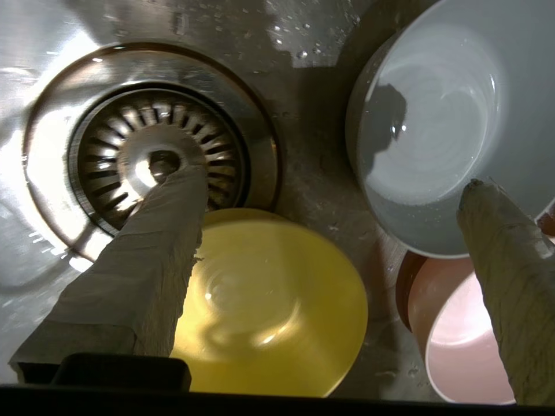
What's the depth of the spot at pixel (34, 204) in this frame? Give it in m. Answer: The spot at pixel (34, 204) sits about 0.17 meters away.
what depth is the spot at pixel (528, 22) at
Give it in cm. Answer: Somewhere near 16 centimeters.
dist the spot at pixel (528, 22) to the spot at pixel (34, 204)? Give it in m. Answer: Straight line: 0.23 meters.
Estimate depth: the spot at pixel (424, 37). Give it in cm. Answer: Somewhere near 17 centimeters.
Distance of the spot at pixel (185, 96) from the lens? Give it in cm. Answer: 17 centimeters or so.
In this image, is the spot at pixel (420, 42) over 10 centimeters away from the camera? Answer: yep
